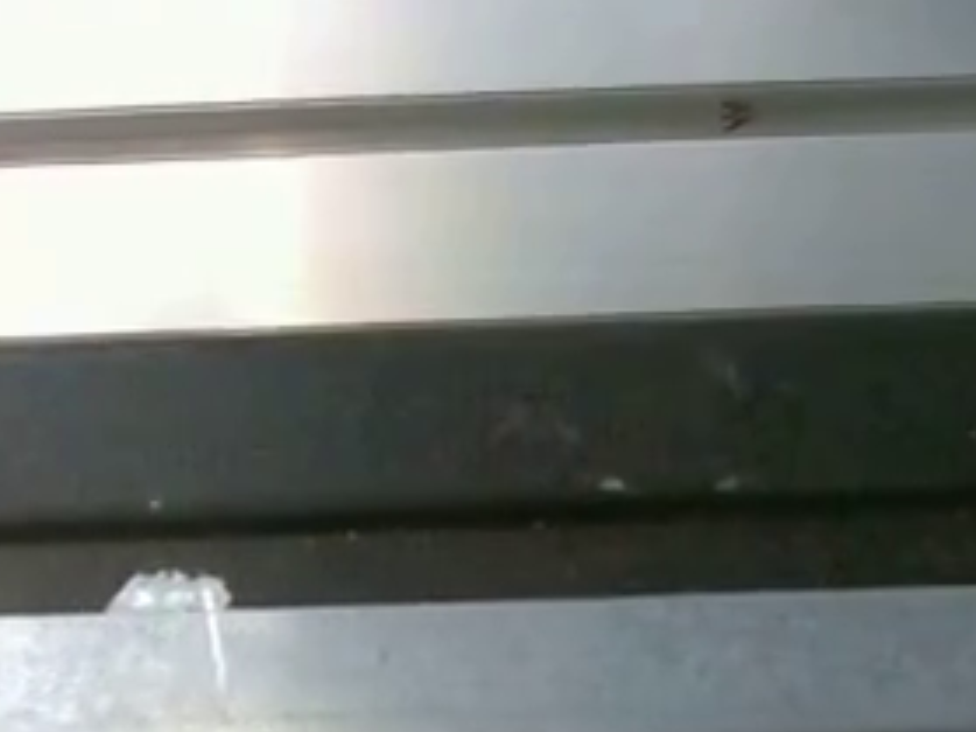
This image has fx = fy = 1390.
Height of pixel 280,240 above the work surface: 0.0cm
